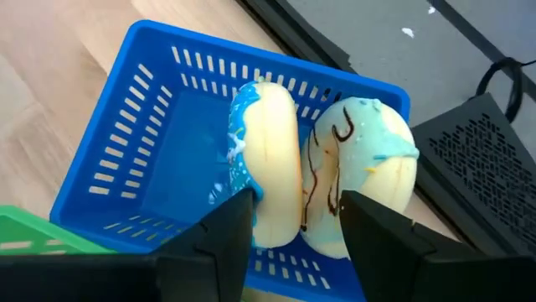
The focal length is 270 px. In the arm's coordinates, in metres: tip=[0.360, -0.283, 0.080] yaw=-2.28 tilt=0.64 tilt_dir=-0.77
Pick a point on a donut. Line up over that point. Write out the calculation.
Donut: at (263, 154)
Where the gripper would land: (295, 198)
Offset right in the image ≈ -0.013 m
Offset up in the image ≈ 0.015 m
Image right, in the arm's axes = (cos(yaw), sin(yaw)) = (cos(-2.28), sin(-2.28)) = (-0.651, -0.759)
Image up, in the arm's axes = (-sin(yaw), cos(yaw)) = (0.759, -0.651)
Move = offset right × image right + offset up × image up = -0.013 × (-0.651, -0.759) + 0.015 × (0.759, -0.651) = (0.020, 0.000) m
New position = tip + move = (0.360, -0.283) + (0.020, 0.000) = (0.380, -0.283) m
Distance to move = √(0.020² + 0.000²) = 0.02000 m
Already lined up (within 0.02 m)? 0.02000 ≥ 0.02, so no
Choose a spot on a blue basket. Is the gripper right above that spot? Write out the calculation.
Blue basket: at (147, 169)
Where the gripper would land: (295, 198)
Offset right in the image ≈ -0.085 m
Offset up in the image ≈ 0.026 m
Image right, in the arm's axes = (cos(yaw), sin(yaw)) = (cos(-2.28), sin(-2.28)) = (-0.651, -0.759)
Image up, in the arm's axes = (-sin(yaw), cos(yaw)) = (0.759, -0.651)
Move = offset right × image right + offset up × image up = -0.085 × (-0.651, -0.759) + 0.026 × (0.759, -0.651) = (0.075, 0.048) m
New position = tip + move = (0.360, -0.283) + (0.075, 0.048) = (0.435, -0.235) m
Distance to move = √(0.075² + 0.048²) = 0.089 m
Lined up (within 0.02 m)? 0.089 ≥ 0.02, so no
